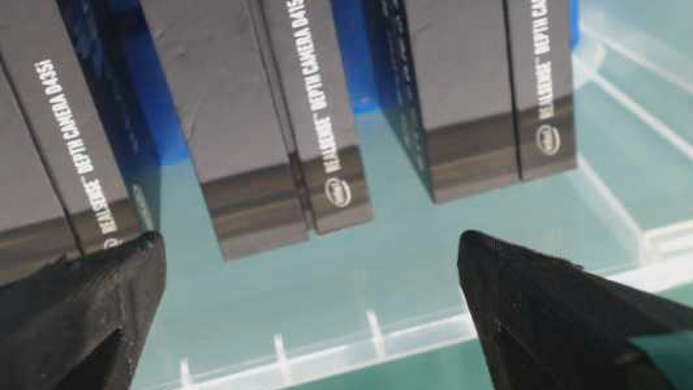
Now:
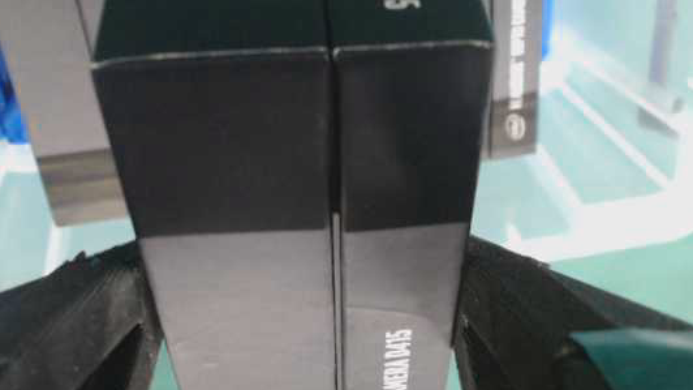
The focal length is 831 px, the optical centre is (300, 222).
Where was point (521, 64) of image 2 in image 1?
[548, 64]
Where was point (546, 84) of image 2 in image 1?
[578, 78]
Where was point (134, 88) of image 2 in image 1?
out of view
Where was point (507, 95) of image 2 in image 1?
[535, 103]
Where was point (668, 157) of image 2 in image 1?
out of view
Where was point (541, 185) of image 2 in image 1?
[586, 206]
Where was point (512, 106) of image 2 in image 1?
[542, 115]
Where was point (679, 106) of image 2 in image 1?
out of view
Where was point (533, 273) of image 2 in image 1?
on the gripper
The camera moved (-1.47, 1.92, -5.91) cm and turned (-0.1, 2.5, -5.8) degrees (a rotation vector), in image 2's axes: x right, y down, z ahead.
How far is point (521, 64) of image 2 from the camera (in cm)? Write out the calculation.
Same point in image 1: (548, 64)
Lens distortion: small
Corrected for the turn = (548, 64) rotated by (0.1, -2.5, 5.8) degrees = (524, 88)
Disparity in y = 88 - 64 = 24 px
Pixels from centre = 88 - 222 = -134 px
Depth = (focal length · move down - pixels from centre · move ahead) / disparity = (831 · 1.92 - (-134) · (-5.91)) / 24 = (1595.52 - 791.94) / 24 = 803.58 / 24 = 33.5 cm
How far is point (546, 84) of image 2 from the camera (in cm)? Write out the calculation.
Same point in image 1: (578, 78)
Lens distortion: small
Corrected for the turn = (578, 78) rotated by (0.1, -2.5, 5.8) degrees = (551, 105)
Disparity in y = 105 - 84 = 21 px
Pixels from centre = 105 - 222 = -117 px
Depth = (focal length · move down - pixels from centre · move ahead) / disparity = (831 · 1.92 - (-117) · (-5.91)) / 21 = (1595.52 - 691.47) / 21 = 904.05 / 21 = 43.0 cm
